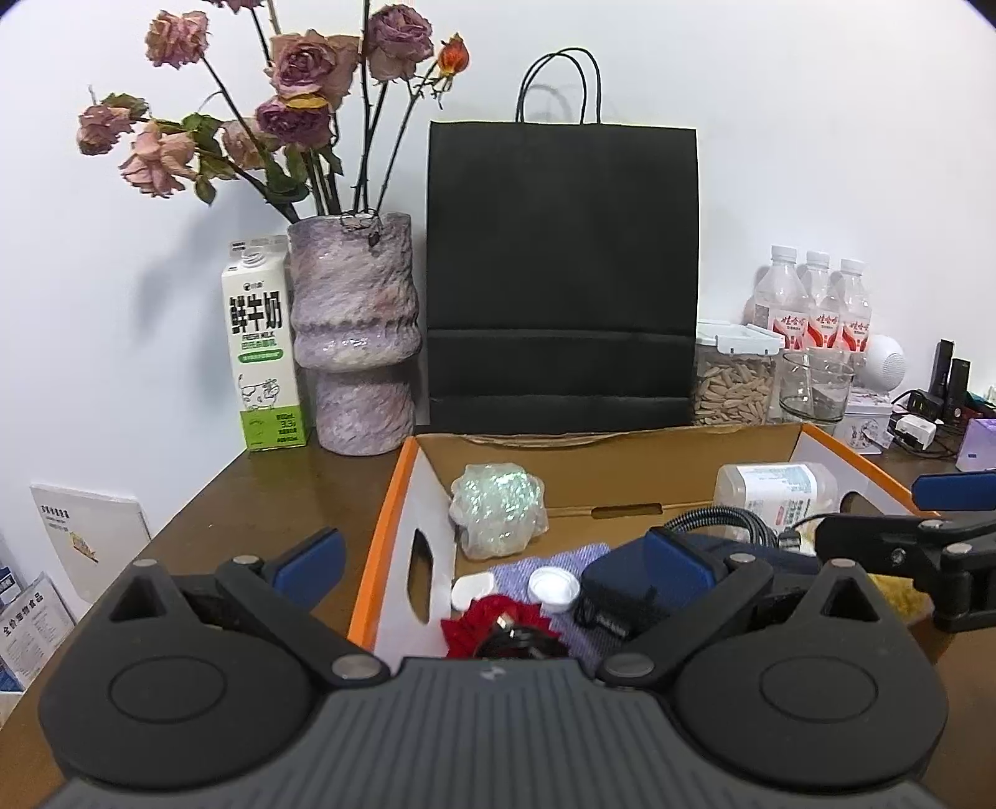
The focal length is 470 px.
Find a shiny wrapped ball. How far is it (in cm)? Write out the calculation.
Position in the image: (498, 509)
Edge pixels: (450, 515), (544, 504)
Apparent size = √((544 - 450)² + (515 - 504)²) = 95 px
True size ≈ 6.2 cm
Distance = focal length × true size / apparent size = 470 × 6.2 / 95 = 30.7 cm
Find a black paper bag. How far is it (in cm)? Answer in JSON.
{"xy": [560, 274], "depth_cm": 41.0}
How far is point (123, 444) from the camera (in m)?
0.61
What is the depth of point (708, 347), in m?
0.42
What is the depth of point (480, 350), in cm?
43.1
